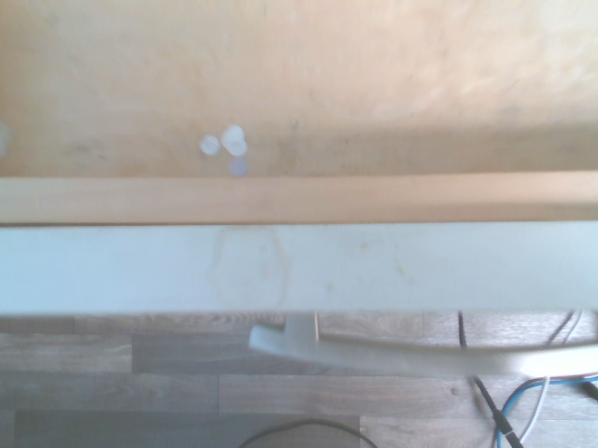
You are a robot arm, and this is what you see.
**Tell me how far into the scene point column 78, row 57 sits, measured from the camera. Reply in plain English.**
Estimated at 23.5cm.

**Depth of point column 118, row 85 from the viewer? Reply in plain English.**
23.4cm or so.

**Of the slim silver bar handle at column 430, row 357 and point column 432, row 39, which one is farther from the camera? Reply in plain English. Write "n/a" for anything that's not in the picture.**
point column 432, row 39

